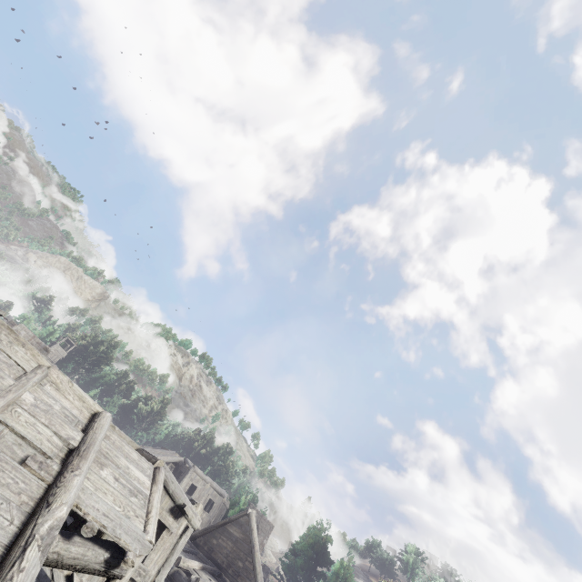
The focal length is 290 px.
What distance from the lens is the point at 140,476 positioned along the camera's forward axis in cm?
833

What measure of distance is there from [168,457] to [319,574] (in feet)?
82.2

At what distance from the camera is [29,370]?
7.57m

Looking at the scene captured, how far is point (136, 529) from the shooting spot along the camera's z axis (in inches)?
271

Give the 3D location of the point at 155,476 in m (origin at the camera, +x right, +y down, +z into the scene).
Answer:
(-4.07, 5.60, 8.77)

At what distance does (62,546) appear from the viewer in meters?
5.88

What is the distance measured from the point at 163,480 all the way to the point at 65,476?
3.59m

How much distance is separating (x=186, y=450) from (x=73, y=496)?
84.3 m

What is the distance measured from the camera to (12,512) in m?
4.91

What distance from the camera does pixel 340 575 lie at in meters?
28.5

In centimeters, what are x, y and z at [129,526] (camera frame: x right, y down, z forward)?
(-375, 547, 677)

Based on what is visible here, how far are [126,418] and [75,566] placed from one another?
70541 millimetres

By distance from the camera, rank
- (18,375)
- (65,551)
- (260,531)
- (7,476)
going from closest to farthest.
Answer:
(7,476) → (65,551) → (18,375) → (260,531)

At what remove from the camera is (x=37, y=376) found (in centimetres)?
755

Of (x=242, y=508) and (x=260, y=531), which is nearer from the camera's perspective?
(x=242, y=508)

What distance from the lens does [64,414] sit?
7.56m

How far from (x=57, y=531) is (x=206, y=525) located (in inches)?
1041

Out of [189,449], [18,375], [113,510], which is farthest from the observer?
[189,449]

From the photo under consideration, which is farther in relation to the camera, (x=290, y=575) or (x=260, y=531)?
(x=260, y=531)

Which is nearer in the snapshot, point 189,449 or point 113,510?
point 113,510

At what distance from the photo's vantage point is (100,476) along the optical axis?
7.12 meters

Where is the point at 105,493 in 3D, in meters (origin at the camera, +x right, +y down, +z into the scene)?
(-4.39, 4.78, 6.88)

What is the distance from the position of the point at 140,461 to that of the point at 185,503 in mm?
2270
